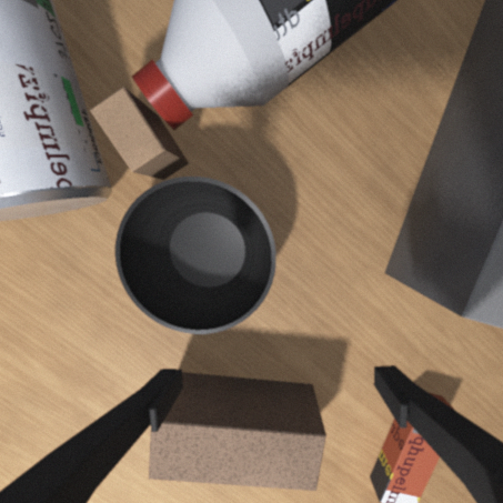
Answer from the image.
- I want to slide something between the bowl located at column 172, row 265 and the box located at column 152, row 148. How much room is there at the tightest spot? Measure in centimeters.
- approximately 0.8 cm
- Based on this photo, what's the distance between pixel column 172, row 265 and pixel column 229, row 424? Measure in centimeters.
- approximately 10.6 cm
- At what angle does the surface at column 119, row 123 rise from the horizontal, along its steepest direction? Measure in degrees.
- approximately 0°
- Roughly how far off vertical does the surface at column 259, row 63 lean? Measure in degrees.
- approximately 44°
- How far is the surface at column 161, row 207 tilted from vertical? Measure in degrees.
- approximately 29°
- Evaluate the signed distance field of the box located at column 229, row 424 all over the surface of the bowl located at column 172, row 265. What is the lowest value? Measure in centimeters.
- approximately 4.7 cm
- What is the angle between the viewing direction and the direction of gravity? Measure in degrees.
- approximately 8°
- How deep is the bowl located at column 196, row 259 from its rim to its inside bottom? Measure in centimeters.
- approximately 3.5 cm
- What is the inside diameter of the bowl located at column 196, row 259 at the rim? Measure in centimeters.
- approximately 8.4 cm
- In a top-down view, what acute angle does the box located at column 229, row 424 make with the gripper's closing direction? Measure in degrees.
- approximately 8°
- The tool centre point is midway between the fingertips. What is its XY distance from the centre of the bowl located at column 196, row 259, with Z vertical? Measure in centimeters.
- approximately 6.3 cm
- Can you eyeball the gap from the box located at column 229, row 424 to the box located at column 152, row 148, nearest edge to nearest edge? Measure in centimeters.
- approximately 13.5 cm
